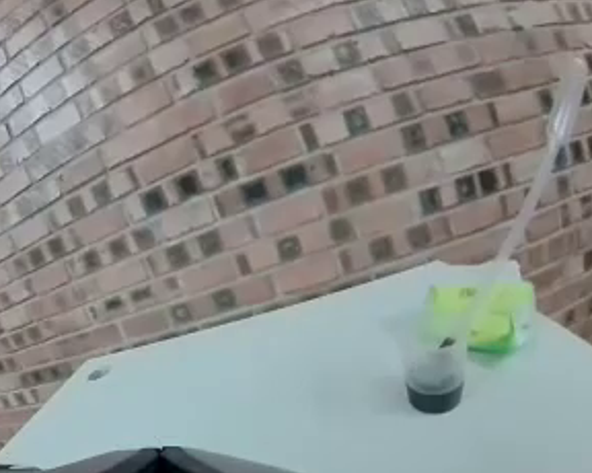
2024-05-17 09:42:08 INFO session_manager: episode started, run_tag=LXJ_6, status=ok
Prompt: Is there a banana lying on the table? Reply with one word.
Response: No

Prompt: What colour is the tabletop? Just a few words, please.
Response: White, slightly bluish

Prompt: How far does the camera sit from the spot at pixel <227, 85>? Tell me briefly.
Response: Somewhere near 21.5 in.

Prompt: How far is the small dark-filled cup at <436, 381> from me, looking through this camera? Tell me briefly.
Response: 10.3 in or so.

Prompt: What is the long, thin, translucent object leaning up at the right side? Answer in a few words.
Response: A plastic dropper pipette

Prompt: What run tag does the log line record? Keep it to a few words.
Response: LXJ_6

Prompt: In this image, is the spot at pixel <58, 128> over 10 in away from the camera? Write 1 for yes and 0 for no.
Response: 1

